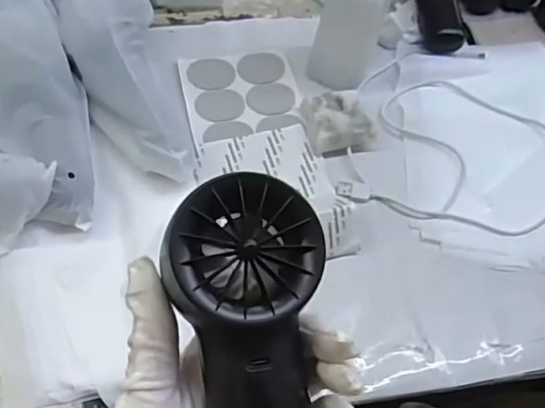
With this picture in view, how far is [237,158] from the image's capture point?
504 mm

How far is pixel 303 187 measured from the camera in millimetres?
492

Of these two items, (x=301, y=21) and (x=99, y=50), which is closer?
(x=99, y=50)

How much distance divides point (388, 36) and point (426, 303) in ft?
1.03

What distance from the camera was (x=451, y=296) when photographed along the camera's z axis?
453 millimetres

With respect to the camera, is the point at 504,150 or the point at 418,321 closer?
the point at 418,321

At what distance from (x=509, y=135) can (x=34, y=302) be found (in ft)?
1.50

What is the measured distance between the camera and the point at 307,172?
50.2cm

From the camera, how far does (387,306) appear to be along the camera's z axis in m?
0.44

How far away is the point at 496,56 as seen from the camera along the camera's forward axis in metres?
0.62

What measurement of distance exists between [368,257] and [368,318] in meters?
0.05

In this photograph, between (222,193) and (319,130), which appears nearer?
(222,193)

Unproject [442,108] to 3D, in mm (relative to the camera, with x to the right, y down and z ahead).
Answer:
(166, -91, 573)

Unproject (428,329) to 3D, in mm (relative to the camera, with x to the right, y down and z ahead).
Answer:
(122, 101, 435)

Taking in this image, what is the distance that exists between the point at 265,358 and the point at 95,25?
369mm

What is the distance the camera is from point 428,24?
0.63 meters

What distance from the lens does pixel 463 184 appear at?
518 millimetres

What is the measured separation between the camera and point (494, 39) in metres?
0.67

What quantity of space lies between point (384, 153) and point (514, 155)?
12.5 centimetres

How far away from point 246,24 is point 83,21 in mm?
198

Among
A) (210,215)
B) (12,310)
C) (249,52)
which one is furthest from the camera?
(249,52)

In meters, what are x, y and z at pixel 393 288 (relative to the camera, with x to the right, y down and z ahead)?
(0.097, 0.071, 0.450)

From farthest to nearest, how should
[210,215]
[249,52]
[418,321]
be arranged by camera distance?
[249,52], [418,321], [210,215]
